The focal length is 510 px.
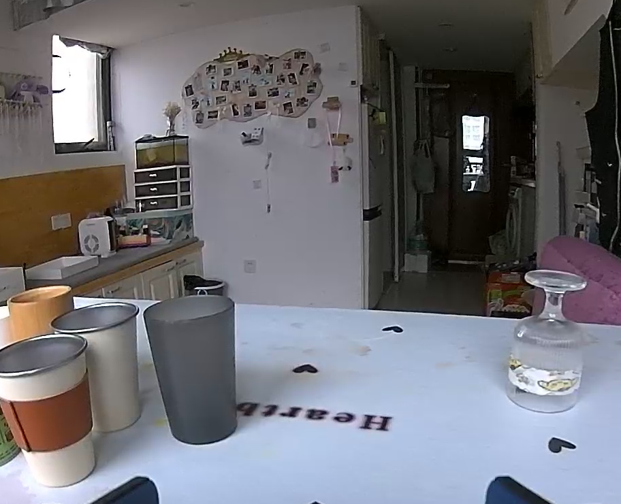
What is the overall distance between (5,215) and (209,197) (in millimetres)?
1309

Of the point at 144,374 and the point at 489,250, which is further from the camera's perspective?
the point at 489,250

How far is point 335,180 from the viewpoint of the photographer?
9.817 feet

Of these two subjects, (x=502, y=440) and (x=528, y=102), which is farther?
(x=528, y=102)

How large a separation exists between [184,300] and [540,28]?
2.674 metres

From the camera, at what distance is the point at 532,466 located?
13.15 inches

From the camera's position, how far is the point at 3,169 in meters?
2.351

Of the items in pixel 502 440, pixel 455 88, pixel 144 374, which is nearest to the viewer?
pixel 502 440

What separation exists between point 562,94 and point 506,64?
169.3cm

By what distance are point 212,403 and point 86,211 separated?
2.968 metres

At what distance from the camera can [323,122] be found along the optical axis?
2964 mm

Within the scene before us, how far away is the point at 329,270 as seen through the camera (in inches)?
121.78

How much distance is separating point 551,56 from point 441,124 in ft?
7.642

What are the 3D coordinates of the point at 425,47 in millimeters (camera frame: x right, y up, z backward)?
(867, 1641, -3710)

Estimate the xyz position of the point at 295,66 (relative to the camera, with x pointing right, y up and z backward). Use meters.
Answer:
(-0.093, 1.138, -2.959)

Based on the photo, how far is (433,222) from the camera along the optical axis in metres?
4.572

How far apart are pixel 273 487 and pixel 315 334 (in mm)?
338

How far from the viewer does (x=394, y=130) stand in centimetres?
379.8

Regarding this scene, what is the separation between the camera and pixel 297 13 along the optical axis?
289.8cm

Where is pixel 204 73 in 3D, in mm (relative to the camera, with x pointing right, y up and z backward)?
(-679, 1187, -3126)

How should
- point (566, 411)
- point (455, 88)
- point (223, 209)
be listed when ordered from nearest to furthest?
point (566, 411) → point (223, 209) → point (455, 88)

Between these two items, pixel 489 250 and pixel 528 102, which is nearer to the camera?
pixel 528 102

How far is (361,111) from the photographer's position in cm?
290.0
